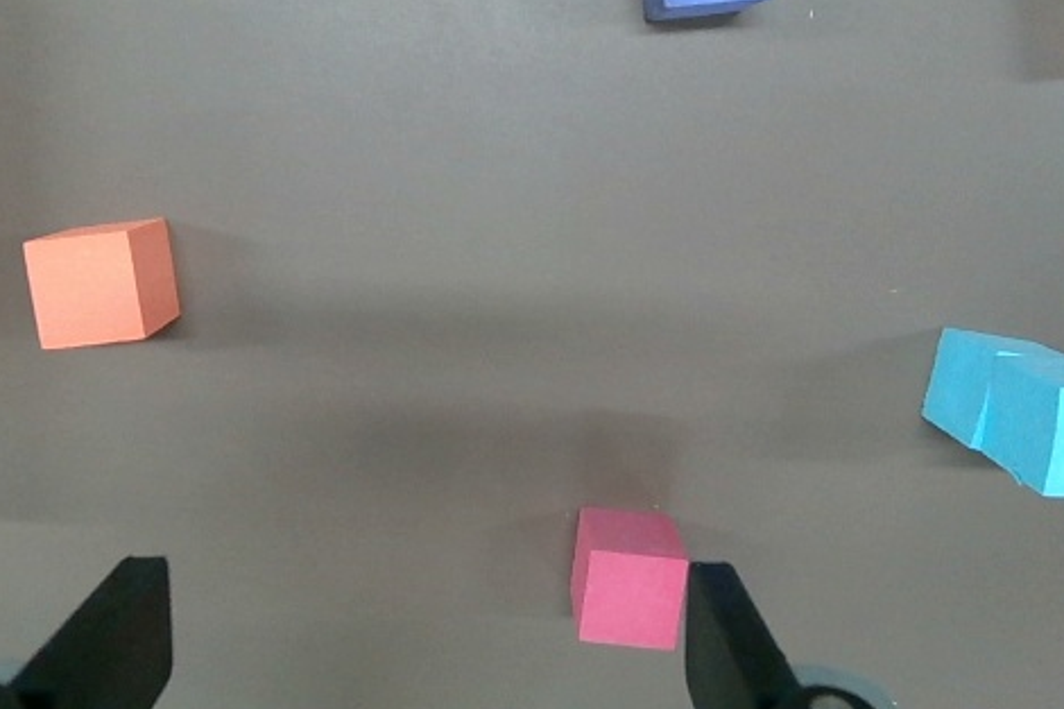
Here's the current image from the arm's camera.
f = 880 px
Q1. If y coordinates were measured upward from the bottom edge of the photo, which of the orange cube at pixel (x=100, y=279) or the cyan cube at pixel (x=956, y=404) would have the smaller y?
A1. the cyan cube

Q2. Would moving the orange cube at pixel (x=100, y=279) leftward in the camera view bring it horizontally closer to the cyan cube at pixel (x=956, y=404)?
A2. no

Q3. If this photo were printed on thin paper, held up to a light and viewed from the back, on which side would the orange cube at pixel (x=100, y=279) be: right or left?
A3. right

